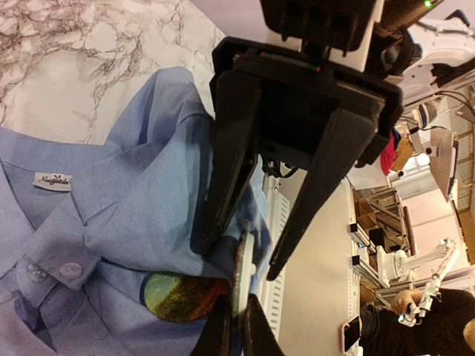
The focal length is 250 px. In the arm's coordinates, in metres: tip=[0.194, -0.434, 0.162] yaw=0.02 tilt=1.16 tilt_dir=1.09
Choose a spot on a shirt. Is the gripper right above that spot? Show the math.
Shirt: at (79, 248)
Spot straight below the gripper: (106, 292)
Error right in the image: about -0.046 m
Error up in the image: about 0.023 m
Image right, in the arm's axes = (cos(yaw), sin(yaw)) = (cos(0.02), sin(0.02)) = (1.000, 0.020)
Image up, in the arm's axes = (-sin(yaw), cos(yaw)) = (-0.020, 1.000)
Move = error right * image right + error up * image up = -0.046 * (1.000, 0.020) + 0.023 * (-0.020, 1.000) = (-0.046, 0.022) m
New position = tip + move = (0.194, -0.434) + (-0.046, 0.022) = (0.148, -0.412) m
Distance to move = sqrt((-0.046)^2 + 0.022^2) = 0.051 m
Lined up (within 0.02 m)? 0.051 >= 0.02, so no
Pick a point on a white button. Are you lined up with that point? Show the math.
White button: at (71, 270)
Spot straight below the gripper: (106, 292)
Error right in the image: about -0.048 m
Error up in the image: about 0.009 m
Image right, in the arm's axes = (cos(yaw), sin(yaw)) = (cos(0.02), sin(0.02)) = (1.000, 0.020)
Image up, in the arm's axes = (-sin(yaw), cos(yaw)) = (-0.020, 1.000)
Move = error right * image right + error up * image up = -0.048 * (1.000, 0.020) + 0.009 * (-0.020, 1.000) = (-0.048, 0.008) m
New position = tip + move = (0.194, -0.434) + (-0.048, 0.008) = (0.146, -0.426) m
Distance to move = sqrt((-0.048)^2 + 0.008^2) = 0.049 m
Lined up (within 0.02 m)? 0.049 >= 0.02, so no
